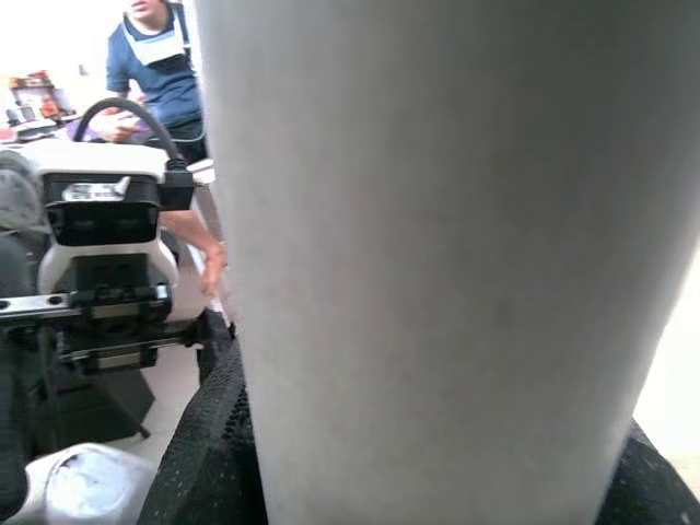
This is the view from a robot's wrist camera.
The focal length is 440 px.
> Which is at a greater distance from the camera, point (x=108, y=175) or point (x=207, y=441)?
point (x=108, y=175)
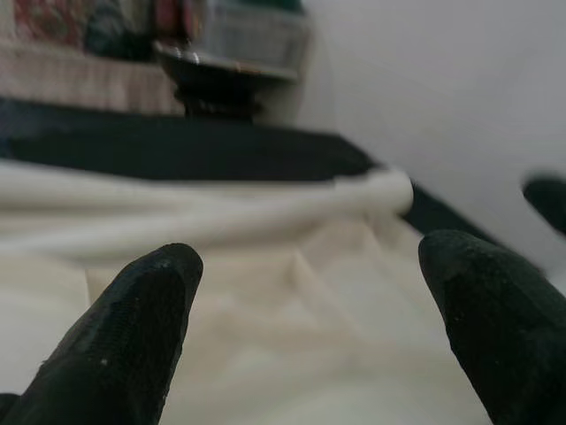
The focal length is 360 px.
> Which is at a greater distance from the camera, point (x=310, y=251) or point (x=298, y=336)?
point (x=310, y=251)
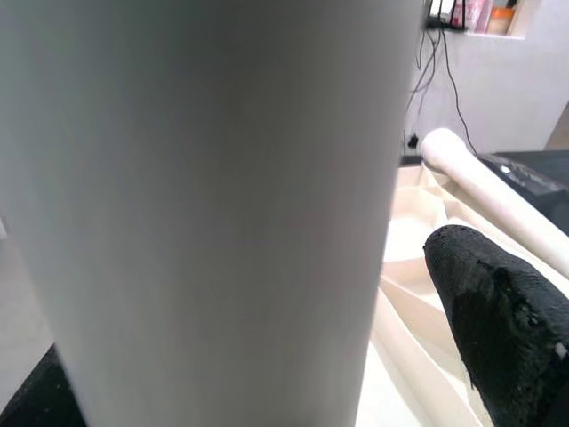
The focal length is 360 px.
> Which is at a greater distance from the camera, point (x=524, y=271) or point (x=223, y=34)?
point (x=524, y=271)
